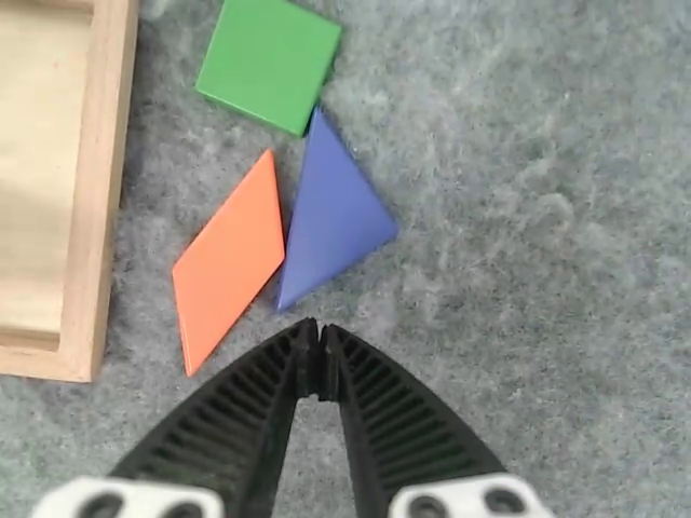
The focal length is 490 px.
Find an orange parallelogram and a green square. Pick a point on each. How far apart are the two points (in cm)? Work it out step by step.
Orange parallelogram: pixel (229, 264), depth ≈ 15.7 cm
Green square: pixel (271, 50), depth ≈ 15.3 cm
Difference in the image plane ≈ 6.8 cm
Depth difference = 15.7 − 15.3 = 0.4 cm
Distance = √(difference in the image plane² + depth difference²) = √(6.8² + 0.4²) = 6.8 cm
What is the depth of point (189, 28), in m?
0.16
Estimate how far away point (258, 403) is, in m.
0.10
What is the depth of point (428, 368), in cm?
17.4
